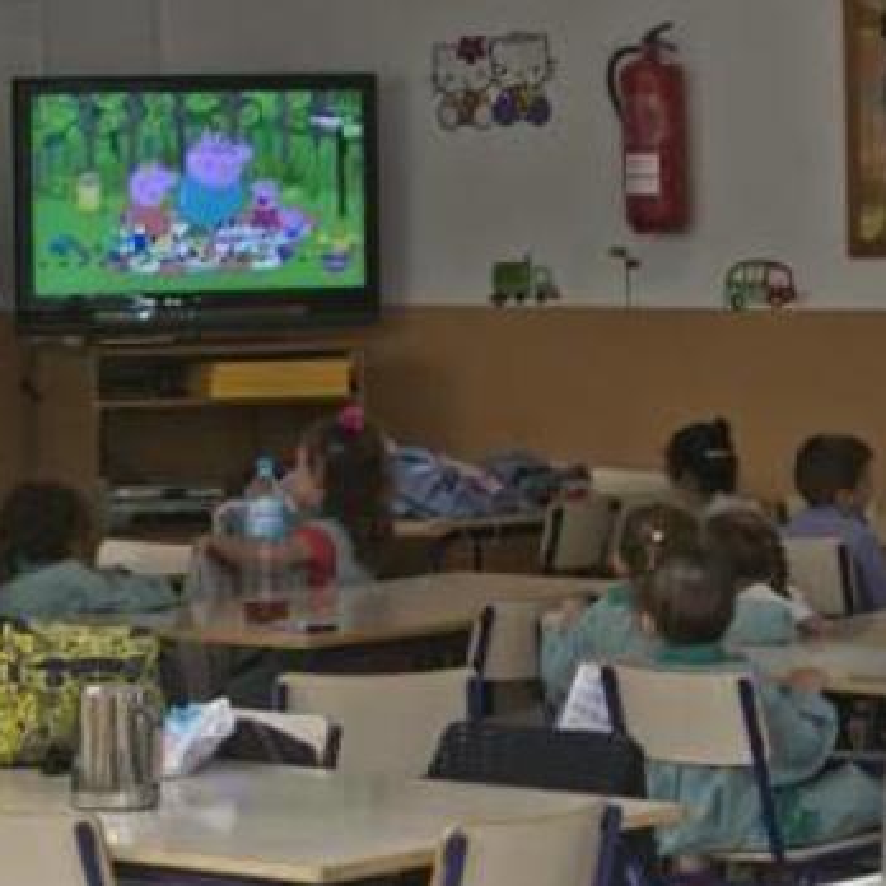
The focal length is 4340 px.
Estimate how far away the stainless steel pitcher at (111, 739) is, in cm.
661.3
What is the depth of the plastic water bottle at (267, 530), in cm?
1009.4
